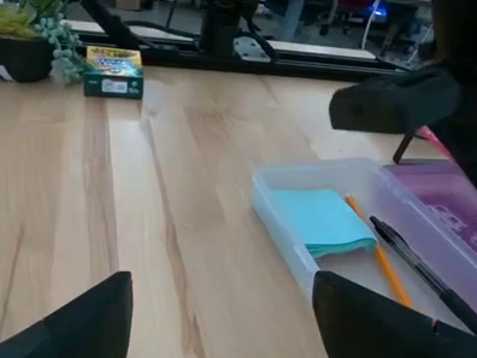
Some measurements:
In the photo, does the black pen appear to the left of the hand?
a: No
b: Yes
a
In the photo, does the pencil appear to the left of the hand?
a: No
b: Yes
a
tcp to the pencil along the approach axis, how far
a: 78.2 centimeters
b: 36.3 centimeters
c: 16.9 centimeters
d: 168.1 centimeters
c
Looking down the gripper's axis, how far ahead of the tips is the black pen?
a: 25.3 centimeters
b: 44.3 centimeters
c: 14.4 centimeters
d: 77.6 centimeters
c
